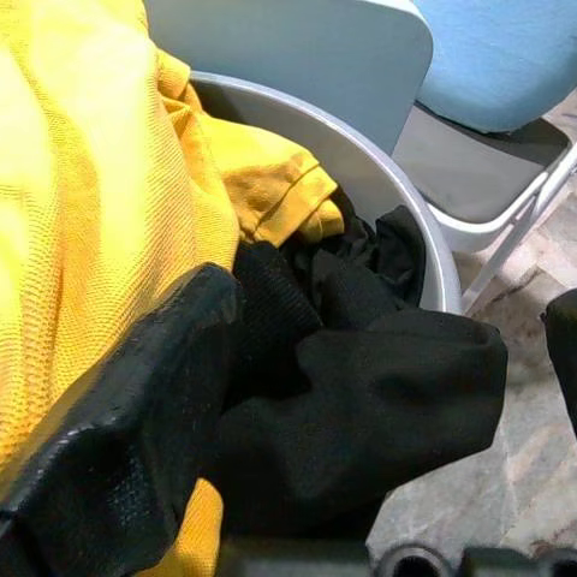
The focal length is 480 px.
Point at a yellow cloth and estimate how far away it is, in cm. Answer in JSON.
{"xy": [108, 186], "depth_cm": 12.7}
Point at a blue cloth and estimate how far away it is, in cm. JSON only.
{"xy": [509, 57], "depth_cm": 64.7}
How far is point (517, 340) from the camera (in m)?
1.037
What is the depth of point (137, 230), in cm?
11.6
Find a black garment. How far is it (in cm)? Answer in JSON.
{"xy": [402, 402], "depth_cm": 15.7}
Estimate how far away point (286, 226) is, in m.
0.309
